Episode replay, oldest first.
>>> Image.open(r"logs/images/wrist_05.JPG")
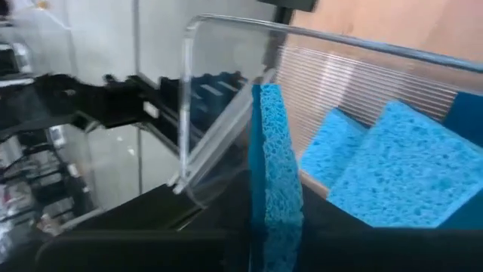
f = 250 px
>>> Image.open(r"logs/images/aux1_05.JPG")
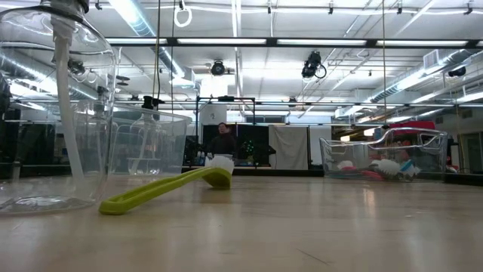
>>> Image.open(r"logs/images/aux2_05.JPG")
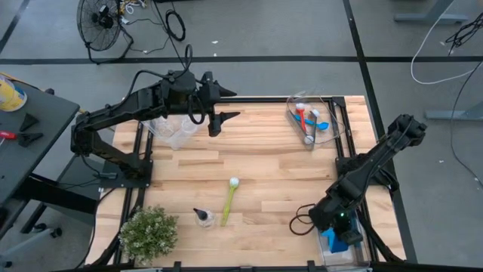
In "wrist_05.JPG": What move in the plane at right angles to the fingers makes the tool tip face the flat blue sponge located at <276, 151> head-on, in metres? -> Right 0.001m, up 0.023m
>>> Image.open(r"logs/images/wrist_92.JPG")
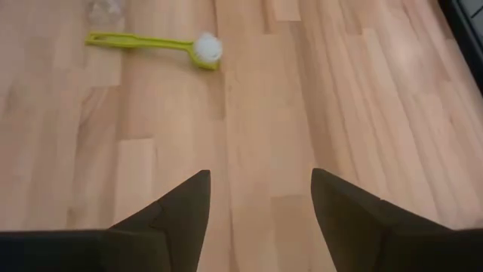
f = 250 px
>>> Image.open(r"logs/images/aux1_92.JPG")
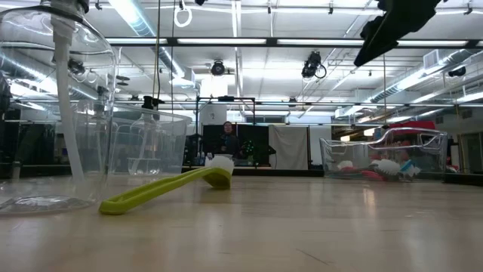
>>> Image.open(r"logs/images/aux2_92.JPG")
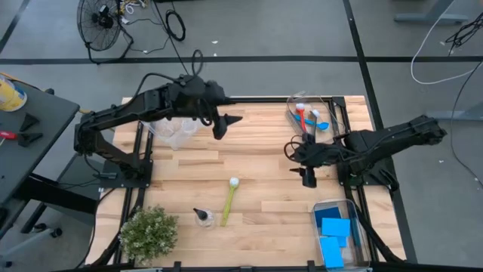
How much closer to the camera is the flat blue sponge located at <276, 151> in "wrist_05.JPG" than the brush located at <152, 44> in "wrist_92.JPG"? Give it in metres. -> 0.259m
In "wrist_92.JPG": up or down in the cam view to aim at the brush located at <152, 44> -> Up
